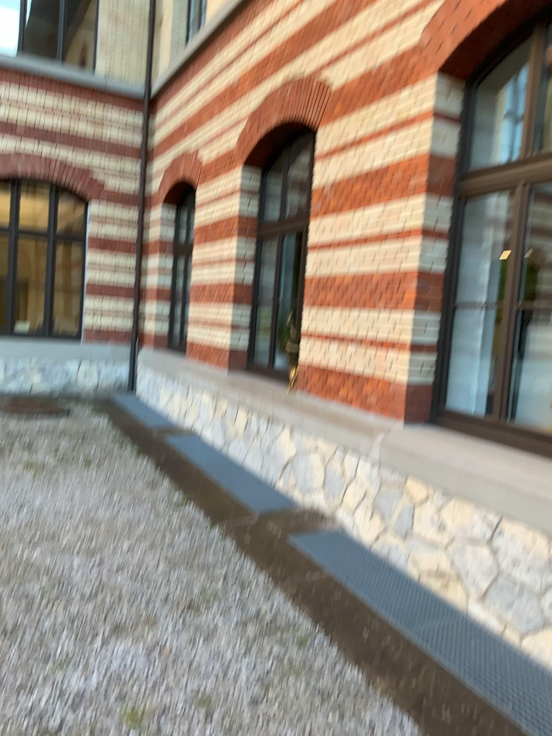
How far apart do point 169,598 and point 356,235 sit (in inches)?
116

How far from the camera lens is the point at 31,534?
394cm

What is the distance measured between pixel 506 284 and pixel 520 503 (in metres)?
1.36

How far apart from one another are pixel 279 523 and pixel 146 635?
163cm

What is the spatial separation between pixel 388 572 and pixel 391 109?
3253 mm

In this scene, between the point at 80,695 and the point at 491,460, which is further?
the point at 491,460

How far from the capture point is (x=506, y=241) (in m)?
3.79

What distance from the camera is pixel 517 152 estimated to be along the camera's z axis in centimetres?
372

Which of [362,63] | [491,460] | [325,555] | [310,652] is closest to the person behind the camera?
[310,652]

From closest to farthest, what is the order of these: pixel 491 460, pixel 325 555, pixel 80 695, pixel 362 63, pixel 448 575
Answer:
pixel 80 695
pixel 491 460
pixel 448 575
pixel 325 555
pixel 362 63

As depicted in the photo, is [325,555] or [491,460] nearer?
[491,460]

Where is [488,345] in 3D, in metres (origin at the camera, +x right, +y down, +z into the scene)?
(1.39, -0.10, 3.94)

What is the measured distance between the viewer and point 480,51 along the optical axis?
156 inches

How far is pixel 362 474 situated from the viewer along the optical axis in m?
4.49

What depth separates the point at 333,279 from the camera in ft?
16.4

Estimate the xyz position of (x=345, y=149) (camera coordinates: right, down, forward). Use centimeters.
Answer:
(57, -170, 493)

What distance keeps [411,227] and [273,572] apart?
8.14 feet

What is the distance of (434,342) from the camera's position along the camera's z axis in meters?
4.18

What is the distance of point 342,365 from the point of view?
4.88m

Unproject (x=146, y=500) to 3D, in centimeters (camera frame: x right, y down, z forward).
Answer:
(-99, 109, 470)

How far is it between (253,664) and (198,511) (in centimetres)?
188

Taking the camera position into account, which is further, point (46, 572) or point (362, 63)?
point (362, 63)

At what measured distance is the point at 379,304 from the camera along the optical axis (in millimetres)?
4531
